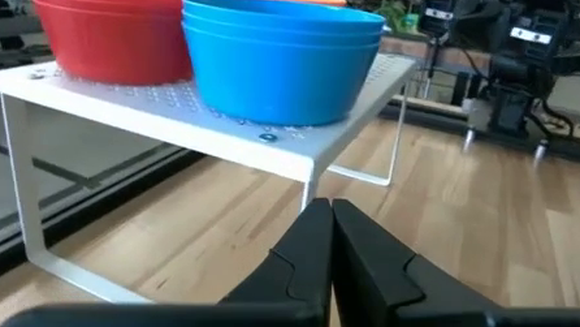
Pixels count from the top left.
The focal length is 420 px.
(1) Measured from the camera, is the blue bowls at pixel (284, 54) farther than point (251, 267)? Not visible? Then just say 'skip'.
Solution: No.
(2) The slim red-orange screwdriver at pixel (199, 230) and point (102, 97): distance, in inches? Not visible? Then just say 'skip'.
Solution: skip
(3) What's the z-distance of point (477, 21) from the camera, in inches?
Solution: 20.0
